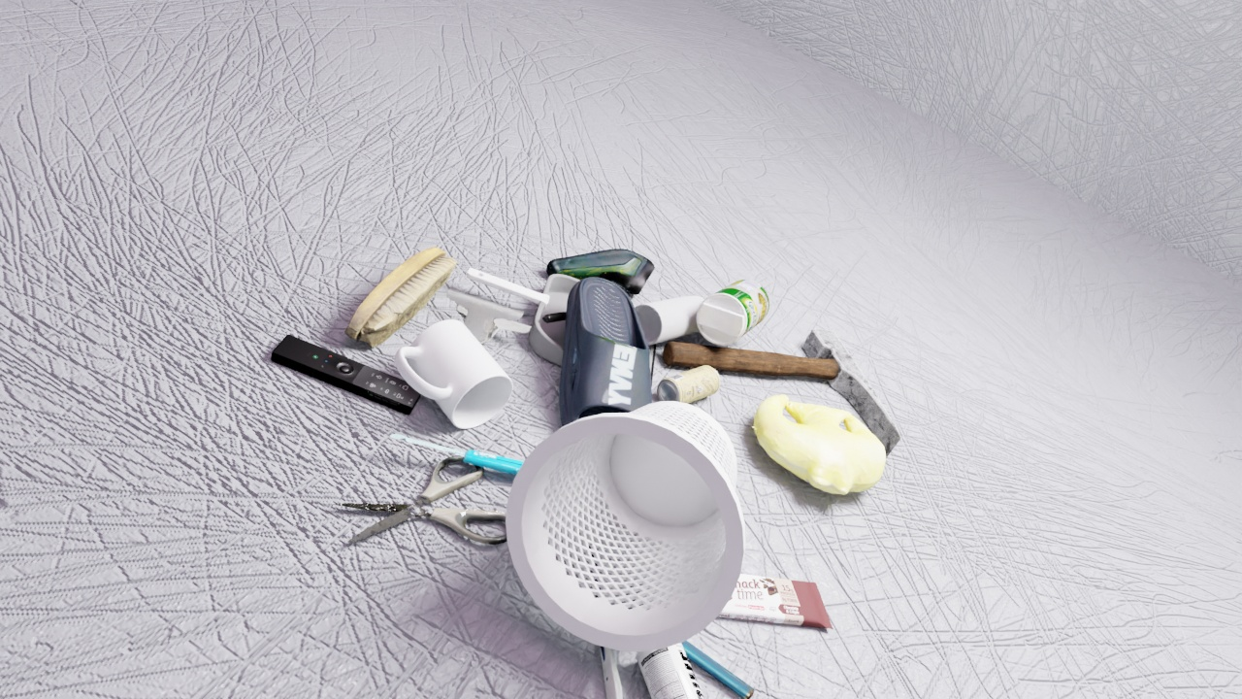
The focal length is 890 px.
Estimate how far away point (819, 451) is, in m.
1.034
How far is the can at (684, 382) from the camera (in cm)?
108.8
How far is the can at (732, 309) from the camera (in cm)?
117.5
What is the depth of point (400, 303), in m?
0.989
